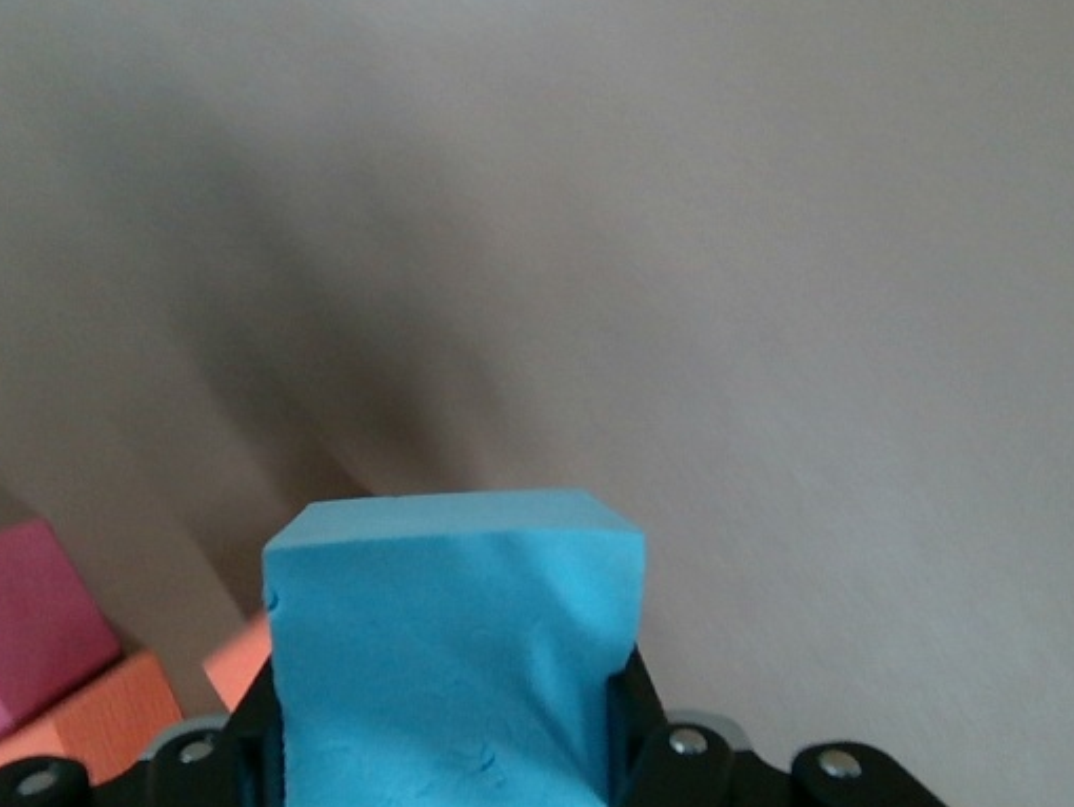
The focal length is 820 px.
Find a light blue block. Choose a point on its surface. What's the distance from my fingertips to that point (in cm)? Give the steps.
Where the fingertips would meet: pixel (458, 664), depth ~ 16.4 cm
Light blue block: pixel (453, 628), depth ~ 12.9 cm
Forward = object depth - fingertip depth = 12.9 - 16.4 = -3.5 cm
Right of the fingertips ~ 0.2 cm
Down from the fingertips ~ -1.8 cm
Total distance = sqrt(forward**2 + right**2 + down**2) = sqrt((-3.5)**2 + 0.2**2 + (-1.8)**2) = 3.9 cm
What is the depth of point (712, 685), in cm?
29.0
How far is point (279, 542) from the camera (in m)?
0.13
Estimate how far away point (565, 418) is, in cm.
29.3
